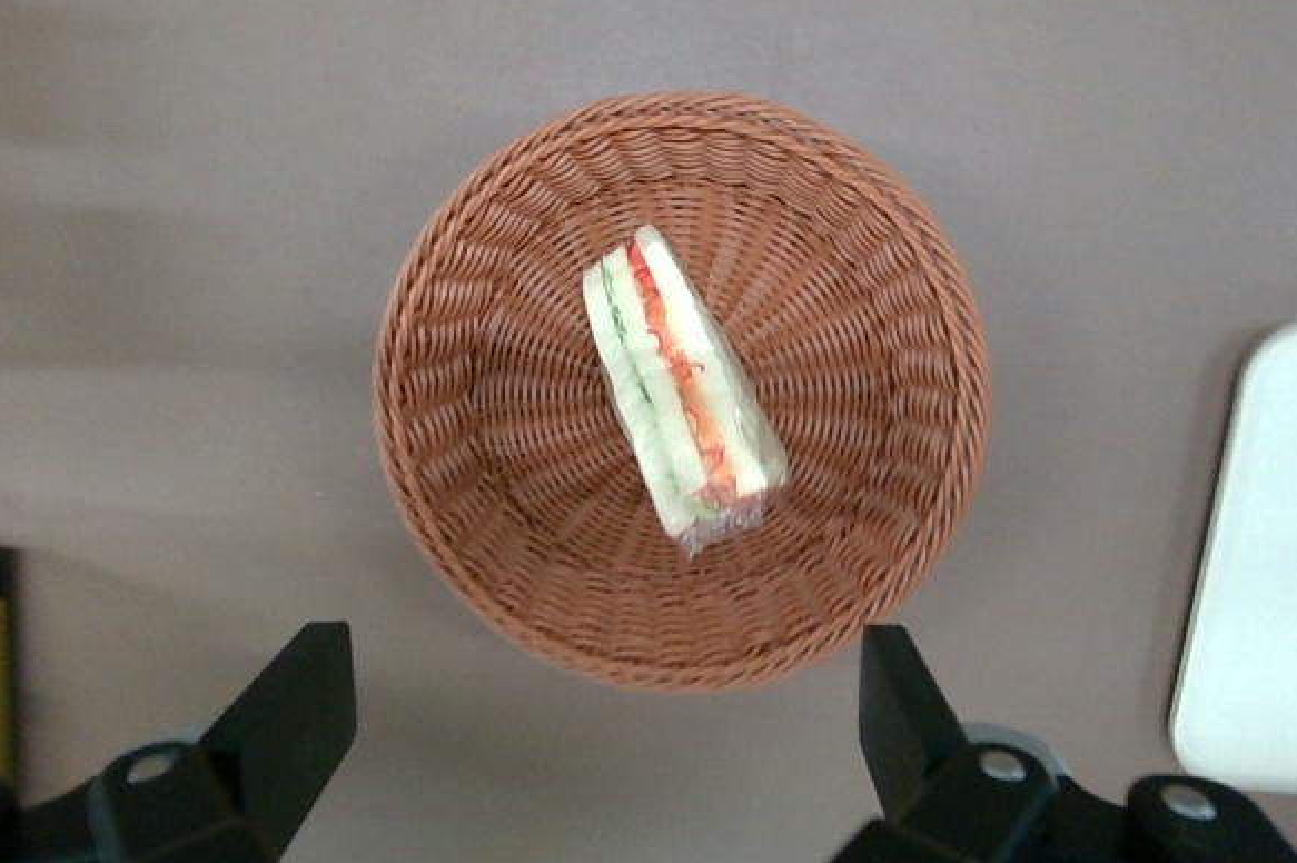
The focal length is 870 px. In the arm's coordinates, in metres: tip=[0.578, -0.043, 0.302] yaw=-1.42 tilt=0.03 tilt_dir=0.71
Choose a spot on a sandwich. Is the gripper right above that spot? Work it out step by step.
Sandwich: at (677, 388)
Going straight down, the gripper lands at: (654, 420)
Offset right in the image ≈ 0.010 m
Offset up in the image ≈ 0.013 m
Image right, in the arm's axes = (cos(yaw), sin(yaw)) = (cos(-1.42), sin(-1.42)) = (0.150, -0.989)
Image up, in the arm's axes = (-sin(yaw), cos(yaw)) = (0.989, 0.150)
Move = offset right · image right + offset up · image up = 0.010 · (0.150, -0.989) + 0.013 · (0.989, 0.150) = (0.014, -0.008) m
Goal = tip + move = (0.578, -0.043) + (0.014, -0.008) = (0.592, -0.051) m
Distance to move = √(0.014² + (-0.008)²) = 0.016 m
Lined up (within 0.02 m)? 0.016 < 0.02, so yes
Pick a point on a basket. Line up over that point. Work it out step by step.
Basket: at (472, 461)
Going straight down, the gripper lands at: (654, 420)
Offset right in the image ≈ -0.100 m
Offset up in the image ≈ -0.039 m
Image right, in the arm's axes = (cos(yaw), sin(yaw)) = (cos(-1.42), sin(-1.42)) = (0.150, -0.989)
Image up, in the arm's axes = (-sin(yaw), cos(yaw)) = (0.989, 0.150)
Move = offset right · image right + offset up · image up = -0.100 · (0.150, -0.989) + (-0.039) · (0.989, 0.150) = (-0.054, 0.093) m
Goal = tip + move = (0.578, -0.043) + (-0.054, 0.093) = (0.524, 0.050) m
Distance to move = √((-0.054)² + 0.093²) = 0.108 m
Lined up before moving (within 0.02 m)? 0.108 ≥ 0.02, so no
